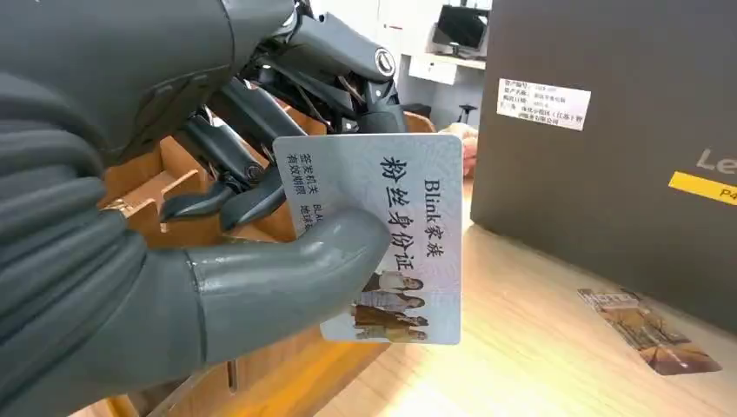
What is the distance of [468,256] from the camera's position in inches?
13.47
